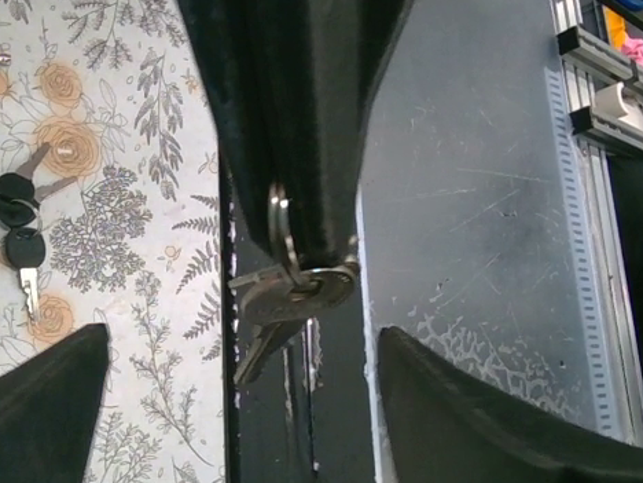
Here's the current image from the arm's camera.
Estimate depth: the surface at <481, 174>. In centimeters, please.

63.0 cm

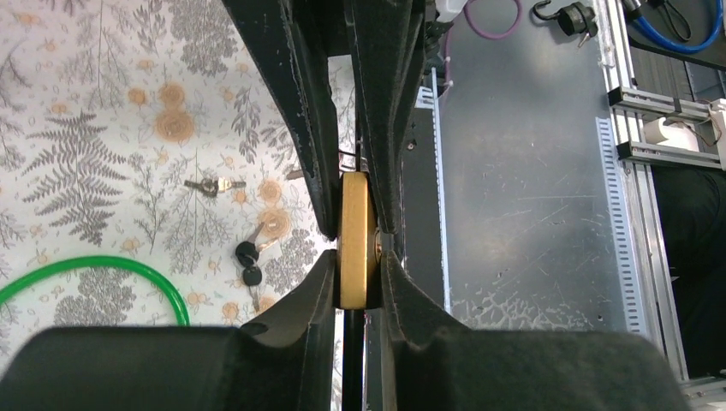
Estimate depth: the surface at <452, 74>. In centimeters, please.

60.3 cm

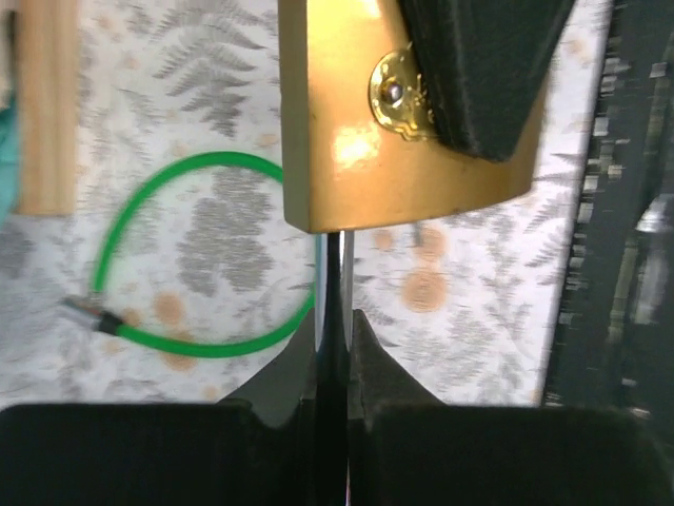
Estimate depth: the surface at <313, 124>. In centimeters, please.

6.9 cm

